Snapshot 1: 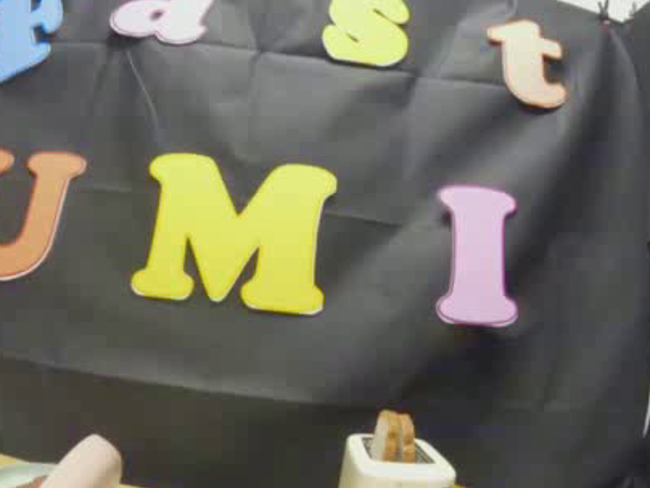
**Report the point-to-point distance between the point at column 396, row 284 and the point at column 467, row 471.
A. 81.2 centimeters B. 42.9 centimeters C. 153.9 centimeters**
B

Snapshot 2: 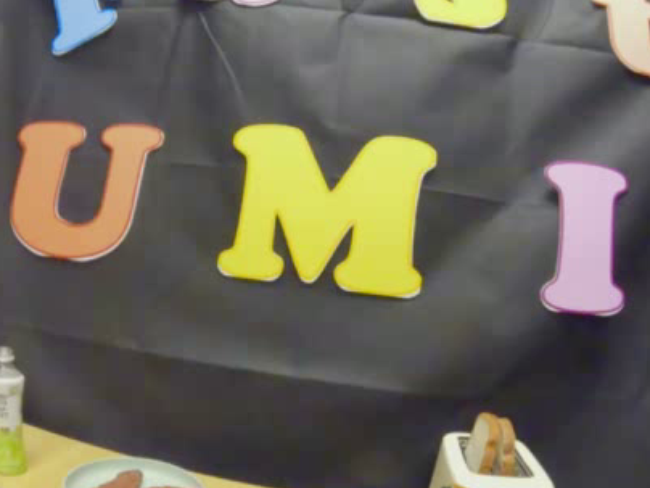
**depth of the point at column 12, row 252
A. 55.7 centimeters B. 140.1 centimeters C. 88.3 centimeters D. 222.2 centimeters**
C

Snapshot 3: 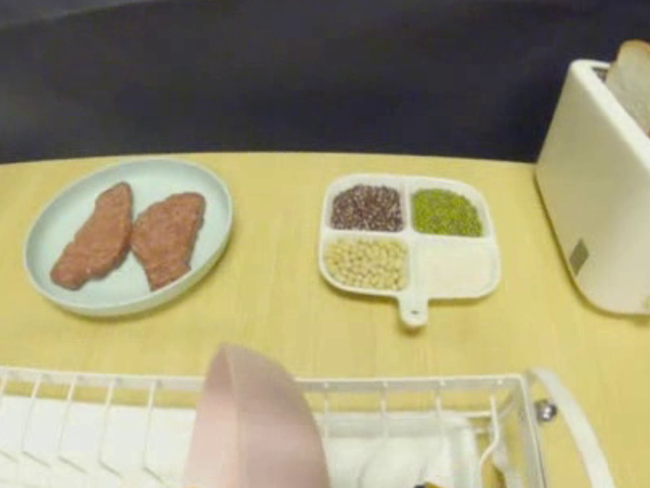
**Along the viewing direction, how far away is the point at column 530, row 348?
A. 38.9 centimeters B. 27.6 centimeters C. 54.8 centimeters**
A

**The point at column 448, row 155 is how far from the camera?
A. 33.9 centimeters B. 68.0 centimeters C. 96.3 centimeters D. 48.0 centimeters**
B

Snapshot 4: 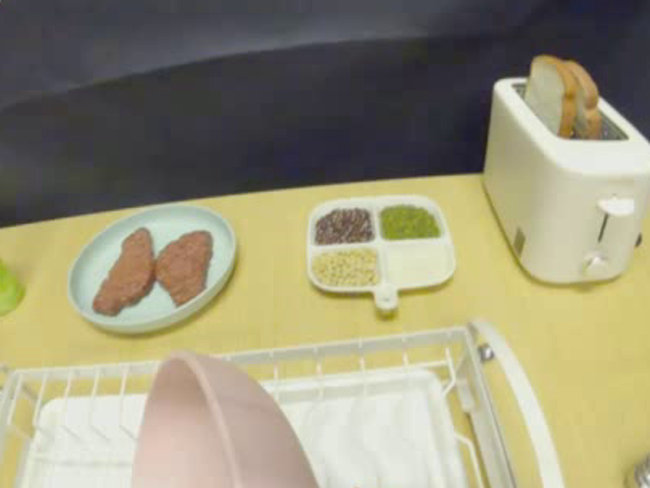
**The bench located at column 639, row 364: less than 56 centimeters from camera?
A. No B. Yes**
B

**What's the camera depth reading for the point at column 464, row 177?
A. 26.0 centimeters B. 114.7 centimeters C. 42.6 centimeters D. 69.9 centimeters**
D

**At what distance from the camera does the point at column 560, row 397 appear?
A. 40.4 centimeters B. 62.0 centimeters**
A

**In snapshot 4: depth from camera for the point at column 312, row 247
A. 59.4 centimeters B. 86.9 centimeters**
A

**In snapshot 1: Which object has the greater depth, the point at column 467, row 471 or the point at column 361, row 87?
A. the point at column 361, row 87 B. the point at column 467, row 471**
A

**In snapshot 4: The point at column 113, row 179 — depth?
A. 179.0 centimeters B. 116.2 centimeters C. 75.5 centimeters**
C

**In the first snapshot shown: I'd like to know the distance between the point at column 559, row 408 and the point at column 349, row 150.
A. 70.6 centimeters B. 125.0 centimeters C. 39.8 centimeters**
A

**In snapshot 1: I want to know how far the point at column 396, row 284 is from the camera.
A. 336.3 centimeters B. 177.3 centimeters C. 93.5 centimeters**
C

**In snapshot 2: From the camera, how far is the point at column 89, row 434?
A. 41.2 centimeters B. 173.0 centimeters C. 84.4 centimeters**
C

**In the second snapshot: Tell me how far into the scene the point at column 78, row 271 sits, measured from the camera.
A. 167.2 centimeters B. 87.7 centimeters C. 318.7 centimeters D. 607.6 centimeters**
B

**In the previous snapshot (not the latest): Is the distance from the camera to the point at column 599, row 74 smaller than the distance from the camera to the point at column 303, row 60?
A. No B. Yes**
B

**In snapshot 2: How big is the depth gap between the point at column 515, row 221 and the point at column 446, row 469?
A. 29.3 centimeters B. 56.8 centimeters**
A

